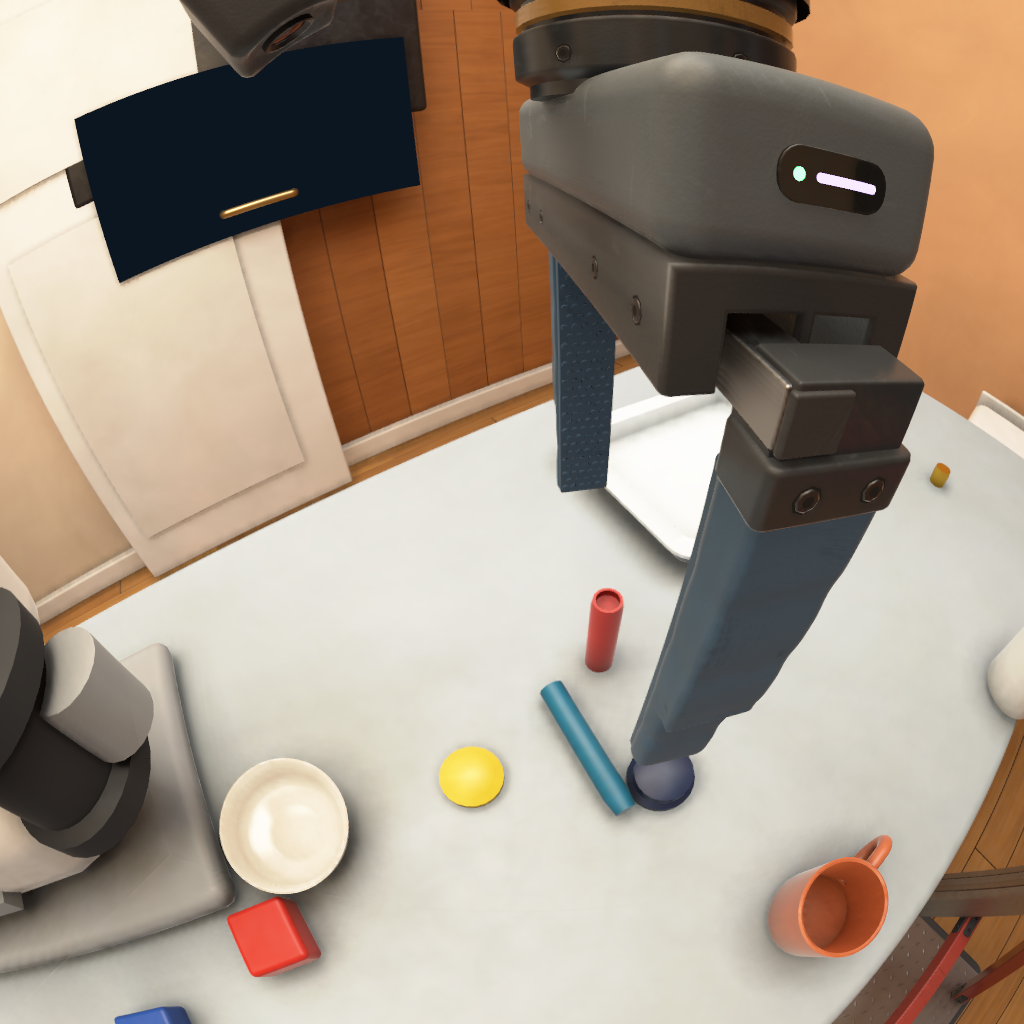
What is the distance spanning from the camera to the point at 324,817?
30.9 centimetres

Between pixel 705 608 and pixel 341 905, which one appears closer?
pixel 705 608

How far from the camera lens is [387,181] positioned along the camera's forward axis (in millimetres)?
1243

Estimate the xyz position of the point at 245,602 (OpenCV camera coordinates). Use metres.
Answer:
(-0.276, 0.094, 0.470)

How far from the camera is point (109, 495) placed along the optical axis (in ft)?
4.142

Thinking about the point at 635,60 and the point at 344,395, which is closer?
the point at 635,60

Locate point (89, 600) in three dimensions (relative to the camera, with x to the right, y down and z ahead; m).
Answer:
(-1.615, 0.338, 1.446)

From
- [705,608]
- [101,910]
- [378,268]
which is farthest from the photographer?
[378,268]

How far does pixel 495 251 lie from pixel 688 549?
1.659 m

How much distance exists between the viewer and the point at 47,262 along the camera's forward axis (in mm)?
800

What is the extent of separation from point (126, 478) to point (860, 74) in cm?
249.4

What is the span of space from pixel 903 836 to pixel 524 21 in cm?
49.9

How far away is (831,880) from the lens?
24.2 centimetres

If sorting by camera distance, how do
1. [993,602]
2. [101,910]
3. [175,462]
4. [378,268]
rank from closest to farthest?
[101,910]
[993,602]
[175,462]
[378,268]

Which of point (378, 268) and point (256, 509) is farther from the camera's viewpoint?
point (256, 509)

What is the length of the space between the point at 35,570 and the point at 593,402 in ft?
6.891

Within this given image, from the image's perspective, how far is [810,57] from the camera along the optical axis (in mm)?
869

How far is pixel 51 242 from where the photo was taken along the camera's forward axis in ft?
2.558

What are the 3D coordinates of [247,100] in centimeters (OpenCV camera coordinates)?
(-68.4, -106.5, 87.7)

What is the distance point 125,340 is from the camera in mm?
1064

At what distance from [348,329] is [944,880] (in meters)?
2.063

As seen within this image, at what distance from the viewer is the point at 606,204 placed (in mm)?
71

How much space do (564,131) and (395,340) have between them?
1.789 m
